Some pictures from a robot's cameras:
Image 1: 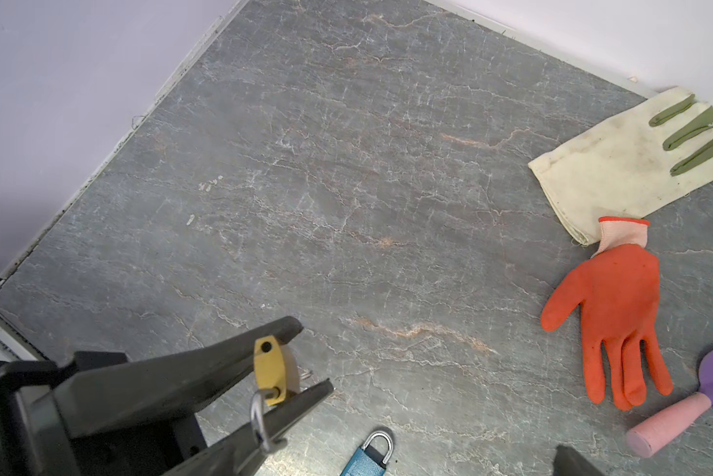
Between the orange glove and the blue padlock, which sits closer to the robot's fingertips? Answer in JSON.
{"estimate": "blue padlock"}
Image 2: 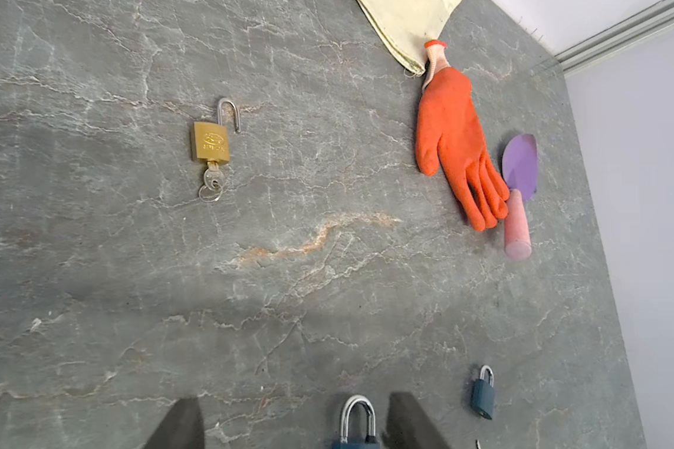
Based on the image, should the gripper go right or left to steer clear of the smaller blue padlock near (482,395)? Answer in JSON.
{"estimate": "left"}
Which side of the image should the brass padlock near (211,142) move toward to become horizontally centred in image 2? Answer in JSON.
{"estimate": "right"}
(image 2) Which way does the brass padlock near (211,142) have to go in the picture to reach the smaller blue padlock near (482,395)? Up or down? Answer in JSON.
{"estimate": "down"}
